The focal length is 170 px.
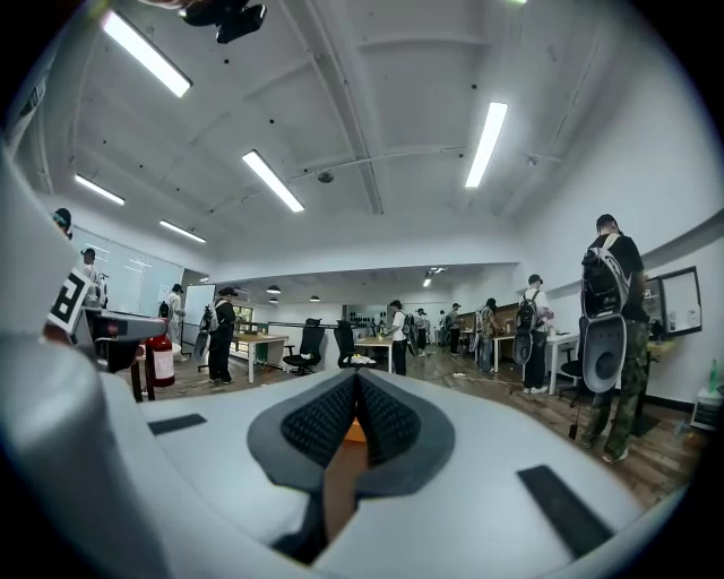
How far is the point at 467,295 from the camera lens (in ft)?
16.332

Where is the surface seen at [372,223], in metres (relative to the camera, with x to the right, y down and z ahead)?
(0.236, -1.316, 3.444)

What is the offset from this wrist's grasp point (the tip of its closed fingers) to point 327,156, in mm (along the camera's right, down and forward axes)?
(-528, -2099, 2185)

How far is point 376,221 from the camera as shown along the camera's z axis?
343.6cm

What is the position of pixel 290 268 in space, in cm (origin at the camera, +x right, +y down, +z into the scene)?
(-163.1, -40.3, 373.0)

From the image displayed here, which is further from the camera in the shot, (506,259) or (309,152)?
(506,259)

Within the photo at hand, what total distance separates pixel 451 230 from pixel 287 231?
3.718 meters

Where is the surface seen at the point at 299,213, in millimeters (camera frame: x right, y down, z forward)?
(-1471, -1729, 3732)

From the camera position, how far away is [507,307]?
3357mm

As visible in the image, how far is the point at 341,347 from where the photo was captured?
8.925 feet

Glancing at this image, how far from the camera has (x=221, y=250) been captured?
456.3 centimetres

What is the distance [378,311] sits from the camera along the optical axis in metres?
5.436

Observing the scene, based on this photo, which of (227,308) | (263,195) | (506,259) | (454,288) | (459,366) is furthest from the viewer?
(454,288)

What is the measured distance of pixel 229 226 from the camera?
4.008 metres

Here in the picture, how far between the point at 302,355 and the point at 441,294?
4451mm

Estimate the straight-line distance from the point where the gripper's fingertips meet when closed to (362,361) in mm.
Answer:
2748

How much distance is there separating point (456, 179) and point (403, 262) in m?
1.790

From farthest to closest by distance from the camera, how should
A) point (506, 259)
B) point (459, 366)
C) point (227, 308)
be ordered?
point (459, 366) > point (506, 259) > point (227, 308)

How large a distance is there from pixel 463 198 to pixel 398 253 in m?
1.566

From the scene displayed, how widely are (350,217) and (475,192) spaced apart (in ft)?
8.472

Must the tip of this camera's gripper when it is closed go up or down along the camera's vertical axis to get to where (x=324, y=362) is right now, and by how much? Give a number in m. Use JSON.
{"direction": "down", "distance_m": 1.389}

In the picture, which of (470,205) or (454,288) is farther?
(454,288)

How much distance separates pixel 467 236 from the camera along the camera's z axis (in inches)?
114.67

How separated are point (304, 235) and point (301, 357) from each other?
2.656m

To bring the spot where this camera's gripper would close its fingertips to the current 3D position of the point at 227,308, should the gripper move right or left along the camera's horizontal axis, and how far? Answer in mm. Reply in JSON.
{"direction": "left", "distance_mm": 2002}

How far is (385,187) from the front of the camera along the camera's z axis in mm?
2752
